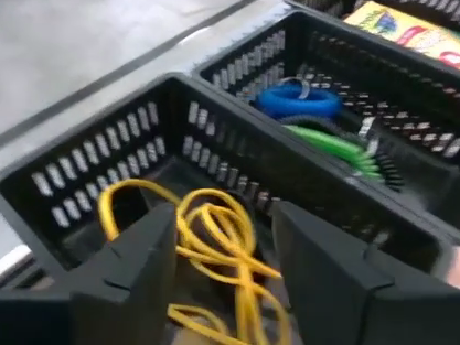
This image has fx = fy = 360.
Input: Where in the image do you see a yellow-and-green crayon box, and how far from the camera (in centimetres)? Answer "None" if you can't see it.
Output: (418, 32), 26.6cm
